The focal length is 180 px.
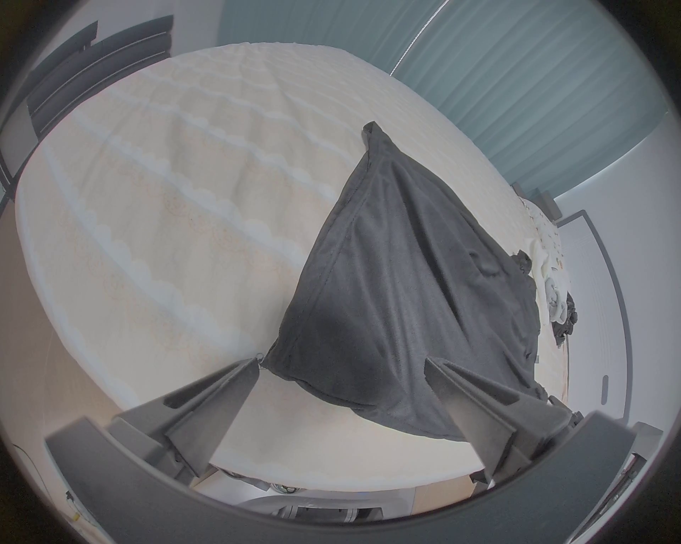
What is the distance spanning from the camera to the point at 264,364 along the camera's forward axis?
104 mm

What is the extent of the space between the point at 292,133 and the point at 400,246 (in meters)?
0.19

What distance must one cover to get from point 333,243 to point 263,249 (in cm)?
5.6

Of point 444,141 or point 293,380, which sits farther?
point 444,141

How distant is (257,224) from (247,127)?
13.9 centimetres

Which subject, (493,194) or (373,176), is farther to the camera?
(493,194)

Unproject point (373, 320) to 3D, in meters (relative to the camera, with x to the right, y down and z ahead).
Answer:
(0.027, 0.038, 0.143)

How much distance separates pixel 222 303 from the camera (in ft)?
0.36

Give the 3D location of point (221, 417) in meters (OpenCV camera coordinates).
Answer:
(-0.048, 0.059, 0.055)

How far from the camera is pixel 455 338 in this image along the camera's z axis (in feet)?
0.58

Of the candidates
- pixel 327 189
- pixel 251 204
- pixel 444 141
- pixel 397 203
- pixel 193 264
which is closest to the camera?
pixel 193 264

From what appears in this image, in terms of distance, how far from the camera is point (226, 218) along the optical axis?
127 millimetres

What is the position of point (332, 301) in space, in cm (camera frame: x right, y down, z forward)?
(-0.5, 2.1, 13.5)

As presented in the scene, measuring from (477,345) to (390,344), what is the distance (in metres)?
0.15

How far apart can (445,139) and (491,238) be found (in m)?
0.43

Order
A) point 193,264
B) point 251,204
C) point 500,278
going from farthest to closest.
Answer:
point 500,278 > point 251,204 > point 193,264

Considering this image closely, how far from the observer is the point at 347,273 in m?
0.15

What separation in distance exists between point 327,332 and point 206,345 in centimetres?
8.1

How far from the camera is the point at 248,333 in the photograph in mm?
110

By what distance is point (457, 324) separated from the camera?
0.597 ft

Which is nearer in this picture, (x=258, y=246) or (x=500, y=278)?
(x=258, y=246)

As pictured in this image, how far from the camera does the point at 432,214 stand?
0.22 metres

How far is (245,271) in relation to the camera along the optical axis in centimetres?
12.2
